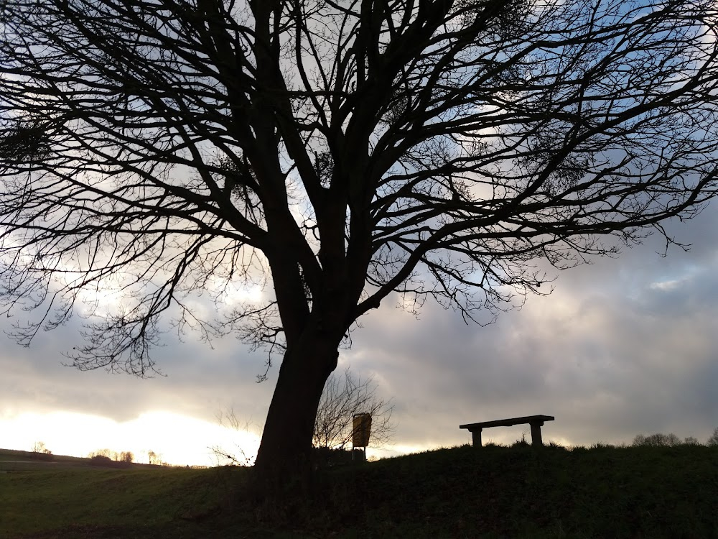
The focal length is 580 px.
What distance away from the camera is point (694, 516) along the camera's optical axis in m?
6.46

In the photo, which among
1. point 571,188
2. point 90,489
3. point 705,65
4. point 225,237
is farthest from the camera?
point 90,489

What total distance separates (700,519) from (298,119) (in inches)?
271

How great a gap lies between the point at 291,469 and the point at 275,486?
32 cm

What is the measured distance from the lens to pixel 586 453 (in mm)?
8766

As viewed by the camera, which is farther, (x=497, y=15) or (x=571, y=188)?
(x=571, y=188)

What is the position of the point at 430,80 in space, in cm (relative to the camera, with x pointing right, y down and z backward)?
(101, -266, -820)

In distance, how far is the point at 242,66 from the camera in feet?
28.2

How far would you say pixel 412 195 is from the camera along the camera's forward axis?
11.1m

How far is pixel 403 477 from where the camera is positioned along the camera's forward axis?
9047 millimetres

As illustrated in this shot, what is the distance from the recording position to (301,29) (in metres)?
7.67

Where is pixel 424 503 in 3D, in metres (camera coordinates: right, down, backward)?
(0.90, 3.20, -7.95)

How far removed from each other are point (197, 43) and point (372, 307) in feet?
15.7

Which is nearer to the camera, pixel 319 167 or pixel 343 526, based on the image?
pixel 343 526

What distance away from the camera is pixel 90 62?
24.7 feet

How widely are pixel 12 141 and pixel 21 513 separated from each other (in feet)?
28.7

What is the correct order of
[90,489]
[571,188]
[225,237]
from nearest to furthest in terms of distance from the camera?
[571,188]
[225,237]
[90,489]

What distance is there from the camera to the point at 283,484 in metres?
8.24

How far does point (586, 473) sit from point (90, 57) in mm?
8768

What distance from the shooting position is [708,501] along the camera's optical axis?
6734mm

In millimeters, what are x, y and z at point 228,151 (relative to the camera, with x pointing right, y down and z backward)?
(-2168, -1965, -9656)

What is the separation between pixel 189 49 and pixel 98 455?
2355cm

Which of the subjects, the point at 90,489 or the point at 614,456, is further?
the point at 90,489
